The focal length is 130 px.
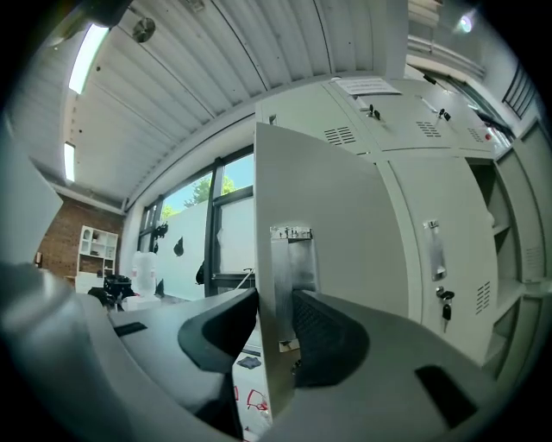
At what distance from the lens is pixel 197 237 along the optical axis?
1.445m

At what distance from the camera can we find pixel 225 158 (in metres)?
1.616

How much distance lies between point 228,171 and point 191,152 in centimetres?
61.0

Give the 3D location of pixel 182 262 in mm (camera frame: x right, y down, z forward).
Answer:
(-1226, 506, 1465)

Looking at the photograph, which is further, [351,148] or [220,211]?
[220,211]

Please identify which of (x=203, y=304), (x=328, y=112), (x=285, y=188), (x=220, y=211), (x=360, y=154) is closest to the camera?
(x=203, y=304)

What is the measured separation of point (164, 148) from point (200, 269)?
191.3 cm

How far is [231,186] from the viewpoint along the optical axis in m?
1.443

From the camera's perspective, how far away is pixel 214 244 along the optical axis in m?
1.264

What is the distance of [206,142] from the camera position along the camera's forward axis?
1384 mm

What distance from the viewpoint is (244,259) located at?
44.32 inches

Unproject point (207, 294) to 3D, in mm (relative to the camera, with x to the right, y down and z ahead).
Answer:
(-680, 700, 1120)

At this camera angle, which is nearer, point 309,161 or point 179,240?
point 309,161

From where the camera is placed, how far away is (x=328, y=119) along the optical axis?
0.290 metres

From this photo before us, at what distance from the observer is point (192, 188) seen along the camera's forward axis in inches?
70.33

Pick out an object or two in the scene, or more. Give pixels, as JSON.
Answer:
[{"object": "metal handle plate", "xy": [291, 259]}]

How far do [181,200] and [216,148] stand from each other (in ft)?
3.389

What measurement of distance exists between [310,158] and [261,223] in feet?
0.315
